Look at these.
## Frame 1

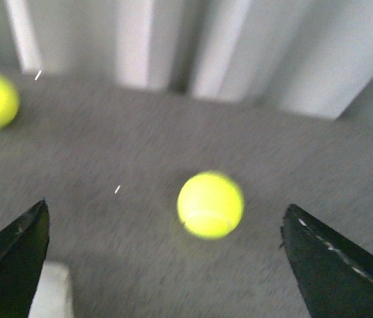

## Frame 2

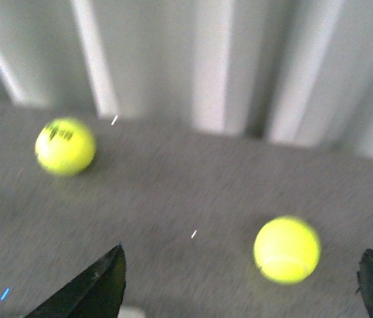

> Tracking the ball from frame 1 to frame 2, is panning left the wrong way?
Yes.
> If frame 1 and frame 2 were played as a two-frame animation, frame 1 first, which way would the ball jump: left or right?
Right.
